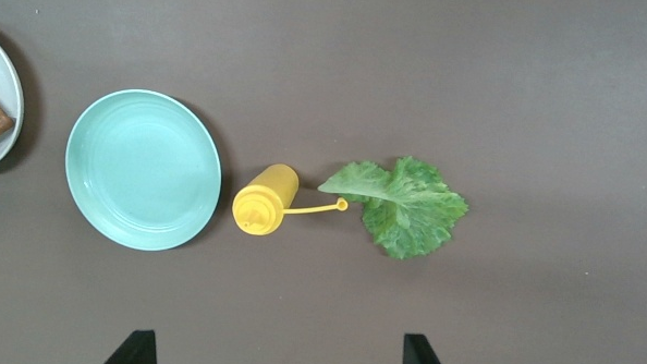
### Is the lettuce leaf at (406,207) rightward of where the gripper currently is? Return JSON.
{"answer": true}

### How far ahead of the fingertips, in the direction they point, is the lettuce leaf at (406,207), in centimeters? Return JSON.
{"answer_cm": 33.0}

